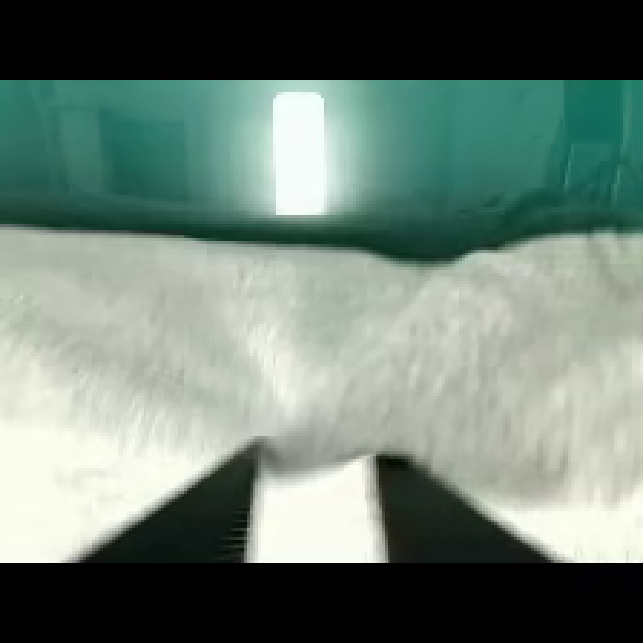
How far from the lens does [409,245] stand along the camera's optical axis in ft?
0.921

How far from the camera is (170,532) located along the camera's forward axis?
0.368 feet

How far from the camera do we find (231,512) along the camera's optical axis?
0.123m

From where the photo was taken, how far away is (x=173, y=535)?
11.1cm

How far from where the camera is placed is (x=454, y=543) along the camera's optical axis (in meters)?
0.114

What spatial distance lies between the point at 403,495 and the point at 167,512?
49 mm

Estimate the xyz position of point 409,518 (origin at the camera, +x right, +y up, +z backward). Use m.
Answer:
(0.026, -0.032, -0.130)

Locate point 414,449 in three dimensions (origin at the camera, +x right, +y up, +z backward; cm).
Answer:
(3.9, -2.7, -19.1)

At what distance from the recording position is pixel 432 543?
119 millimetres

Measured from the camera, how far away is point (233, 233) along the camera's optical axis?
0.988ft

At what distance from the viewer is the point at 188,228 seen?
0.306 meters

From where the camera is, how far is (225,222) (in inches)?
11.82

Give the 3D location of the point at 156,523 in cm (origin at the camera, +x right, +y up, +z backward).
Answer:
(-2.1, -2.9, -11.5)
